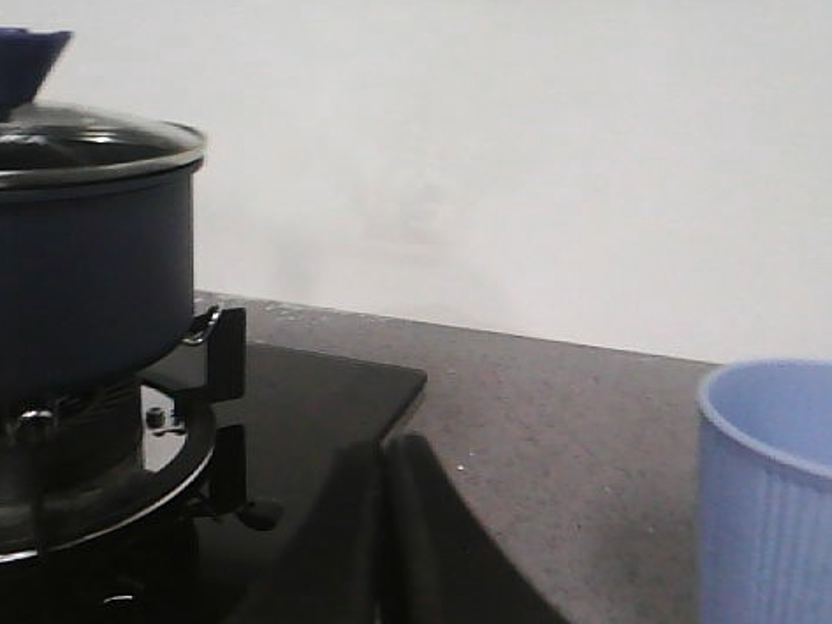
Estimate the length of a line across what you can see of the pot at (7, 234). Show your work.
True span ≈ 14.4 cm
Opposite edges: (13, 30), (13, 403)
Span in pixels = 403 − 30 = 373 px
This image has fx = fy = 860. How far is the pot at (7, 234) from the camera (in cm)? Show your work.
Depth = focal length × true span ÷ span in pixels = 860 × 14.4 ÷ 373 = 33.2 cm
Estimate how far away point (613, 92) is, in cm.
53.0
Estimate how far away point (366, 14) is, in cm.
56.3
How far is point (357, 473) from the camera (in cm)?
9.6
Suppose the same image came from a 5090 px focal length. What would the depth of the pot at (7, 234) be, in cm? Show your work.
Depth = focal length × true span ÷ span in pixels = 5090 × 14.4 ÷ 373 = 196.5 cm
